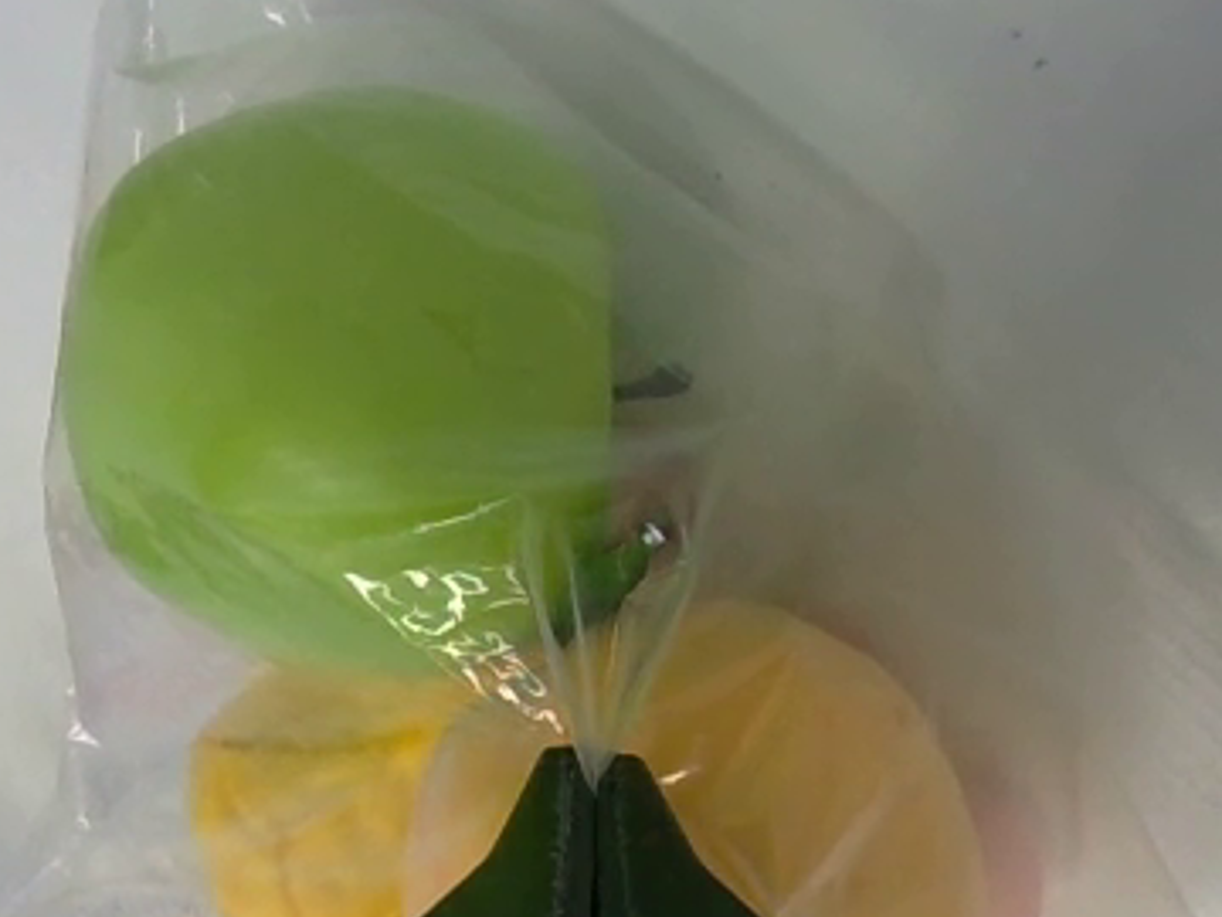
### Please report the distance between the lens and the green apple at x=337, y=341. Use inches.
6.2 inches

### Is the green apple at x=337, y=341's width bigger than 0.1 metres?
no

